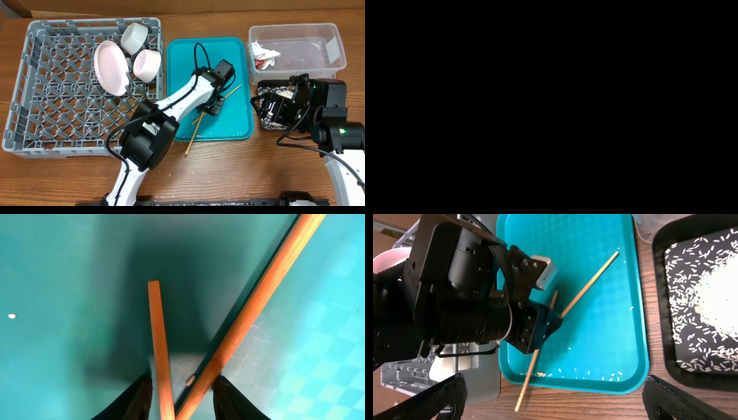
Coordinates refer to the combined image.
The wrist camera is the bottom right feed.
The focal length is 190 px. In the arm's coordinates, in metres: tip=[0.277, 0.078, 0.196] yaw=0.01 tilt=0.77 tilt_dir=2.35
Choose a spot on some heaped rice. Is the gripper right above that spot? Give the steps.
Heaped rice: pixel (715, 294)
Spot straight below the gripper: (633, 353)
Gap right in the picture: about 0.093 m
Gap up in the picture: about 0.073 m
Picture right, in the arm's axes = (cos(yaw), sin(yaw)) = (cos(0.01), sin(0.01)) = (1.000, 0.010)
Picture up, in the arm's axes = (-sin(yaw), cos(yaw)) = (-0.010, 1.000)
Move = gap right * picture right + gap up * picture up = 0.093 * (1.000, 0.010) + 0.073 * (-0.010, 1.000) = (0.092, 0.074) m
Target = tip + move = (0.277, 0.078) + (0.092, 0.074) = (0.369, 0.152) m
Distance to move = sqrt(0.092^2 + 0.074^2) = 0.118 m
Lined up (within 0.02 m)? 0.118 >= 0.02, so no
